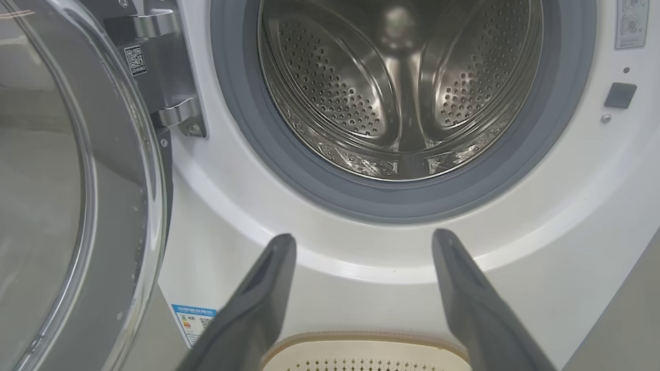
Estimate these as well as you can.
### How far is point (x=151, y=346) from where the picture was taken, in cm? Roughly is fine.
58 cm

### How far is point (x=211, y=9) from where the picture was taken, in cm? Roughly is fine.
29 cm

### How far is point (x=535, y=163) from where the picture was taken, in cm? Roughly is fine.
32 cm

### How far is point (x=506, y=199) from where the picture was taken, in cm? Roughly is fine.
35 cm

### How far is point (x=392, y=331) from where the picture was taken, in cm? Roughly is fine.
46 cm

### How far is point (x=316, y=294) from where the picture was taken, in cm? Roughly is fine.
44 cm

